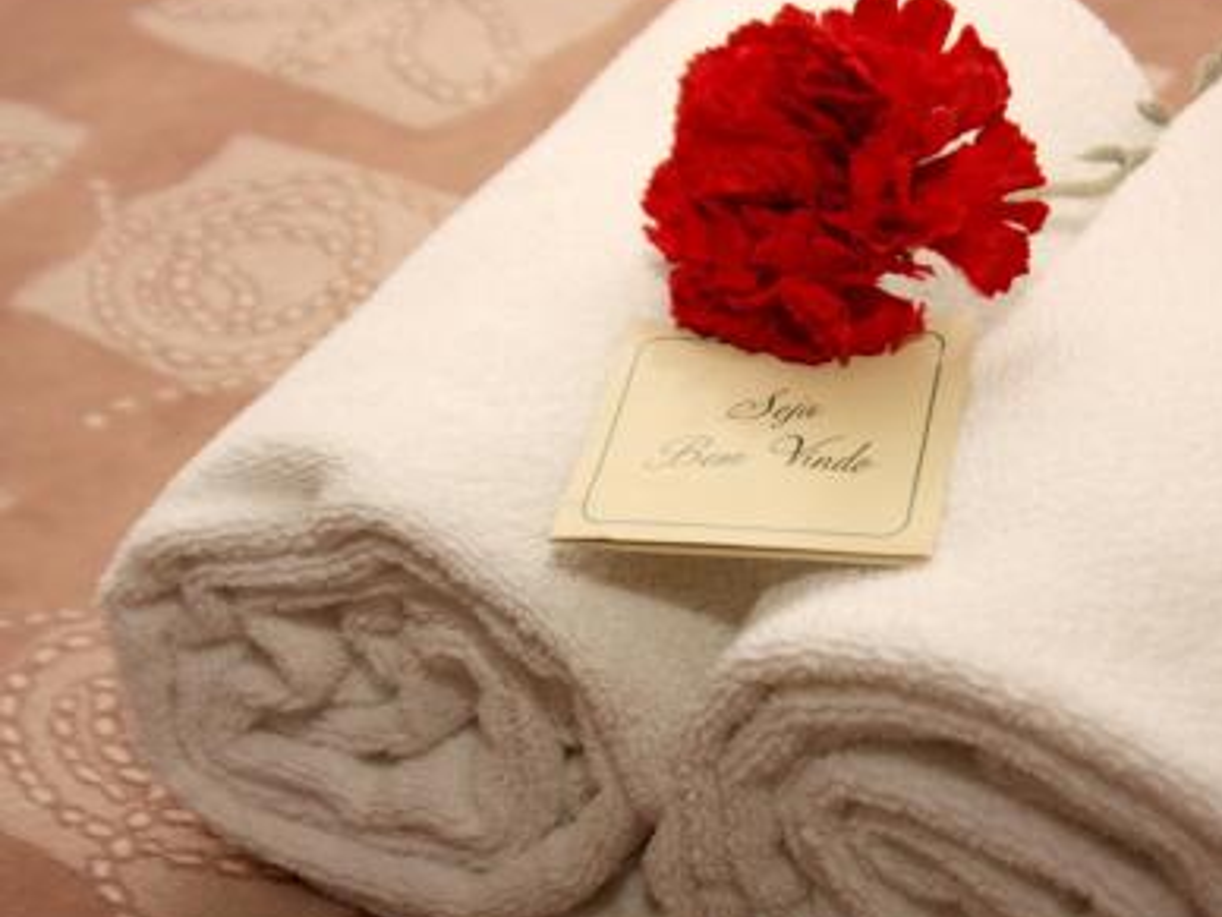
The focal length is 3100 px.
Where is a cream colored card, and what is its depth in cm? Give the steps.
Location: (770, 452)
Endpoints: (577, 467), (955, 436)
Apparent size = sqrt((955 - 577)**2 + (467 - 436)**2) = 379 px
Physical size ~ 6.7 cm
Depth = focal length * physical size / apparent size = 3100 * 6.7 / 379 = 54.8 cm
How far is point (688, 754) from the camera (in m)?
0.539
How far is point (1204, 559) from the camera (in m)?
0.509
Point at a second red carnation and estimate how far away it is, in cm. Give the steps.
Location: (839, 178)
Endpoints: (672, 282), (1003, 74)
Apparent size = sqrt((1003 - 672)**2 + (282 - 74)**2) = 391 px
Physical size ~ 6.9 cm
Depth = focal length * physical size / apparent size = 3100 * 6.9 / 391 = 54.7 cm
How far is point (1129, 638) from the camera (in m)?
0.502
